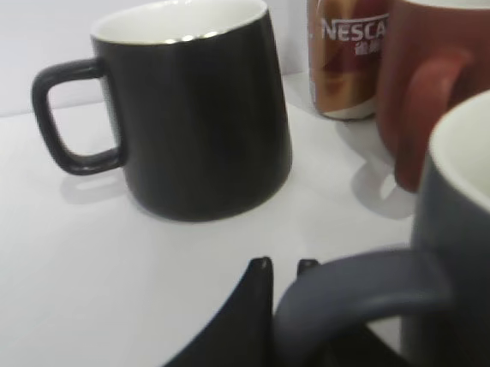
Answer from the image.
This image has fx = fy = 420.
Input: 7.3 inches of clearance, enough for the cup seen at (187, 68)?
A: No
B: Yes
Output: B
